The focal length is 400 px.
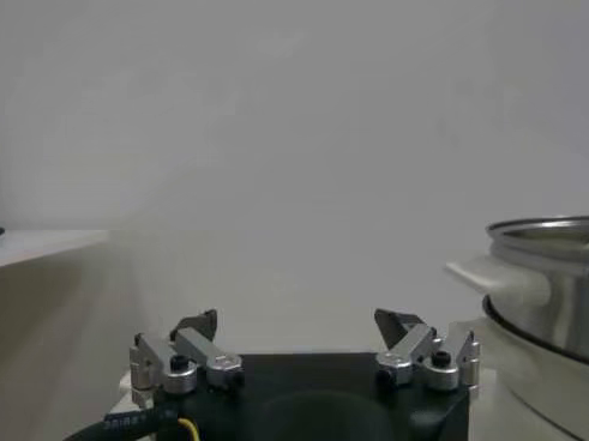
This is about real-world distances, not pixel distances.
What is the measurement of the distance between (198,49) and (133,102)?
0.132 metres

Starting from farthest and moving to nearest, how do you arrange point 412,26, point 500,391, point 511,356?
point 412,26, point 500,391, point 511,356

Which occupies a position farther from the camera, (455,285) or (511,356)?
(455,285)

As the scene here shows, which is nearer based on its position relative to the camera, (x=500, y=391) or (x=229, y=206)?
(x=500, y=391)

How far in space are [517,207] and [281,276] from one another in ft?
1.219

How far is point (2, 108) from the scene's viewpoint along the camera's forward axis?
62.9 centimetres

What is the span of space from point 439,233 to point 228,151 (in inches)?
13.72

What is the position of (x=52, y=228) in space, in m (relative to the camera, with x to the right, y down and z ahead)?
(-0.409, 0.013, 0.642)

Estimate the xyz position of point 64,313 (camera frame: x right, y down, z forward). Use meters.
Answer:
(-0.400, 0.161, 0.660)

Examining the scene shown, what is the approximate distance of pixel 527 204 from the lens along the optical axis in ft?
1.962

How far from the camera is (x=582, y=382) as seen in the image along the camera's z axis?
0.253m

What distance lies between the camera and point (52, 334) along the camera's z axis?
66.6cm

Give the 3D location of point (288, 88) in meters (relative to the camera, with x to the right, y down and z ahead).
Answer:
(-0.010, -0.201, 0.601)

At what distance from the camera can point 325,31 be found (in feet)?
1.937

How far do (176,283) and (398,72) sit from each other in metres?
0.478

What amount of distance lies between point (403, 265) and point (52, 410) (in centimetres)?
67.0

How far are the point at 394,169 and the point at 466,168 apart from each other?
10.5 cm

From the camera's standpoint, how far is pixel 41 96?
0.624 meters

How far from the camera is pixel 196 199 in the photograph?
2.054ft

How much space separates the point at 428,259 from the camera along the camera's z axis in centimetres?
61.5

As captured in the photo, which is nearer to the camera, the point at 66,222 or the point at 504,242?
the point at 504,242

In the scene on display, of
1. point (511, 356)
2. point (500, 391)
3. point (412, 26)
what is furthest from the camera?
point (412, 26)

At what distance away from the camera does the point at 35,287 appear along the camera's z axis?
0.657 m
